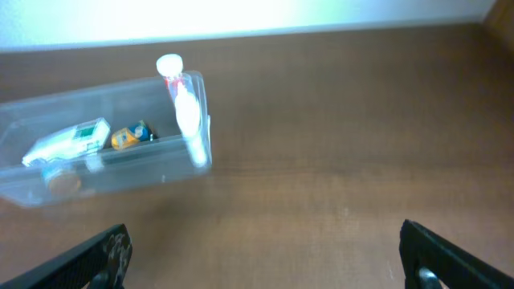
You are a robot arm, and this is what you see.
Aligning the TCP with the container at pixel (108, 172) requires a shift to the left.
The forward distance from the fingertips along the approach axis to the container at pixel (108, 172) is 233 millimetres.
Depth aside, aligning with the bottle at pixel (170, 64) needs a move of 115 millimetres left and 23 millimetres up.
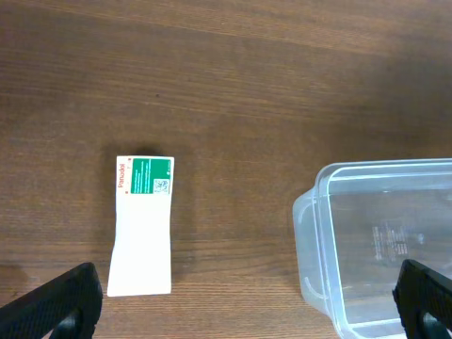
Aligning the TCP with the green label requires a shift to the left.
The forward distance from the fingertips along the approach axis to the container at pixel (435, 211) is 231 millimetres.
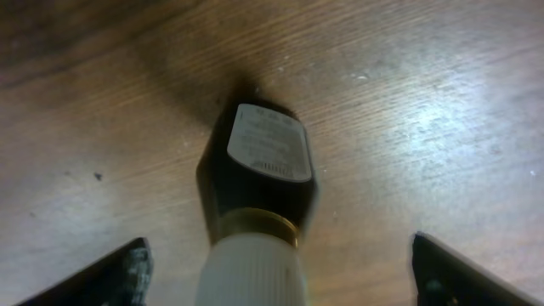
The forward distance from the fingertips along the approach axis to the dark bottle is 13 millimetres.
